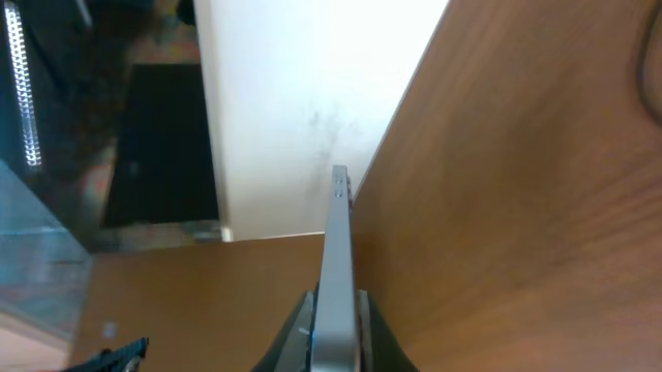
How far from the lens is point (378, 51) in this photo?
589 millimetres

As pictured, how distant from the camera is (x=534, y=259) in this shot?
38.6 cm

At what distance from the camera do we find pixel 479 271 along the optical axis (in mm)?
479

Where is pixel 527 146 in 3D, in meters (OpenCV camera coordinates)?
(0.235, -0.046, 0.393)

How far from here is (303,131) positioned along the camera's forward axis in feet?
2.397

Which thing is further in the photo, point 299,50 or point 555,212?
point 299,50

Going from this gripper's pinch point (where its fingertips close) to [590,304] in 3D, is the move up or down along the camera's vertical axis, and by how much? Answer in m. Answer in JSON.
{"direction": "down", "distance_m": 0.082}

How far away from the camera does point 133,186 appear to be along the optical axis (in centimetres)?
110.5

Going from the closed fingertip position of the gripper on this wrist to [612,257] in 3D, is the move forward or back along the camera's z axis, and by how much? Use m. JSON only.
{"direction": "forward", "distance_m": 0.209}

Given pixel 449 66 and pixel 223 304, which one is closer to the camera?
pixel 449 66

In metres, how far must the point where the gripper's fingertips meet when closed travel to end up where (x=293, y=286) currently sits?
0.975

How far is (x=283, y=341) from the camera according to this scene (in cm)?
6.4

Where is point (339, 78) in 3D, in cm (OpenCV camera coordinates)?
(2.2, -20.0, 62.5)

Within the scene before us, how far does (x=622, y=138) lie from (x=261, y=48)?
486mm

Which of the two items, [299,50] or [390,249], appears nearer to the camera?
[299,50]

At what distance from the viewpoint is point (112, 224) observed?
1.067 meters

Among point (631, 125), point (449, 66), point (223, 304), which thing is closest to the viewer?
point (631, 125)

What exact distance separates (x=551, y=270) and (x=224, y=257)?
899 mm

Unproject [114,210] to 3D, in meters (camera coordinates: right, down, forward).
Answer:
(-0.695, 0.081, 1.084)

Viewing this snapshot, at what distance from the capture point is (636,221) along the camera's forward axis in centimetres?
28.5

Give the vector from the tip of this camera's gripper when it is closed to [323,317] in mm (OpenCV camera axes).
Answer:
(-1, -7, -24)

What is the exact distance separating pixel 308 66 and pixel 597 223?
47.1cm

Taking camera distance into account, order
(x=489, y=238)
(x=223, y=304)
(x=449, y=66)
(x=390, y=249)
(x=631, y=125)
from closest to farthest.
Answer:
(x=631, y=125), (x=489, y=238), (x=449, y=66), (x=390, y=249), (x=223, y=304)

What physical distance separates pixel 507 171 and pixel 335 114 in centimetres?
37.3

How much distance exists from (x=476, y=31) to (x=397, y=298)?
0.536m

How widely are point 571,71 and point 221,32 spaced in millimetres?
464

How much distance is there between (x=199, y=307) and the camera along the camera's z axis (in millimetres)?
955
